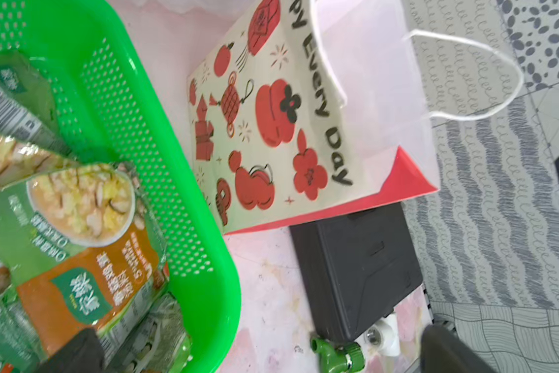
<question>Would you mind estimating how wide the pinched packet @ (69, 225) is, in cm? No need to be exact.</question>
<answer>13 centimetres</answer>
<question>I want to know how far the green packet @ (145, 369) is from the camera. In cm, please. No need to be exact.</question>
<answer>27 centimetres</answer>
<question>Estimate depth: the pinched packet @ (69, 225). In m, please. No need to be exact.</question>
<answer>0.27 metres</answer>
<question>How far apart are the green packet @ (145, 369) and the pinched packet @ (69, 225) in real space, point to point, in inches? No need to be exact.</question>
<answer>5 inches</answer>
